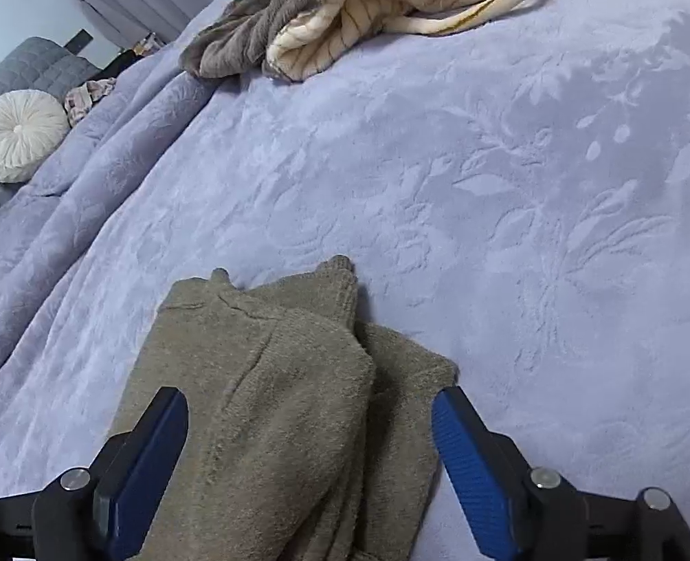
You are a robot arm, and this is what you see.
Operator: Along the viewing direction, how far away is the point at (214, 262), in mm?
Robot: 342
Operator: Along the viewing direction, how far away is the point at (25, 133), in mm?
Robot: 1031
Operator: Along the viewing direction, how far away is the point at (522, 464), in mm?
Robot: 81
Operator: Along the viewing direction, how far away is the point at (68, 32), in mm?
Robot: 1525
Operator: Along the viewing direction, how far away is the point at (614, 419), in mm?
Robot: 139
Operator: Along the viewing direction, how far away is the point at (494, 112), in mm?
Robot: 239
